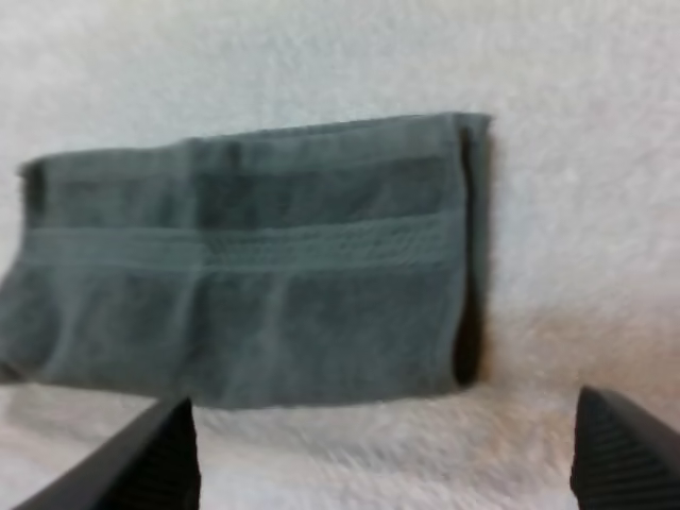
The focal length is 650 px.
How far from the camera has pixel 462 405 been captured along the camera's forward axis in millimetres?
283

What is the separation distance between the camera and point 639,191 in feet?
0.882

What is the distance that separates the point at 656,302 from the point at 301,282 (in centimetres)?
15.9

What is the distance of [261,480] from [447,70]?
217mm

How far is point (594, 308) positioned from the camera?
0.268 meters

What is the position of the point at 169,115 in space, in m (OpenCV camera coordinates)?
(-0.104, -0.087, 0.378)

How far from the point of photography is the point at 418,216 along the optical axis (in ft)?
1.000

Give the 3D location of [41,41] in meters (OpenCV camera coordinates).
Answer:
(-0.203, -0.148, 0.433)

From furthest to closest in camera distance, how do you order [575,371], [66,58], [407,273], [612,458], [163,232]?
[66,58]
[163,232]
[407,273]
[575,371]
[612,458]

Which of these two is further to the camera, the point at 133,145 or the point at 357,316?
the point at 133,145

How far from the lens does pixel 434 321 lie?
293 mm

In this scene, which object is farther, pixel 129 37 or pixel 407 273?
pixel 129 37

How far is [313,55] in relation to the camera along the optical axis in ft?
1.131

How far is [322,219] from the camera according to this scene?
0.324m

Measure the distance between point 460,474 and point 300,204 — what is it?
150 mm

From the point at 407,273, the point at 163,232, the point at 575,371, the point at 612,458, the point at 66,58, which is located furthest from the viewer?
the point at 66,58

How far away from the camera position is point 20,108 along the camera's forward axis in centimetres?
43.0

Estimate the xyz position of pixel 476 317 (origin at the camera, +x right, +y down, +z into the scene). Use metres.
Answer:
(0.057, 0.023, 0.286)

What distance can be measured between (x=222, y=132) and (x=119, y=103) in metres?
0.081

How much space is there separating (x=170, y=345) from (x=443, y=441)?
0.155 metres

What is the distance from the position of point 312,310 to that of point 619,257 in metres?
0.140

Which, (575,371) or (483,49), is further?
(483,49)

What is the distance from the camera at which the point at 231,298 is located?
13.24 inches
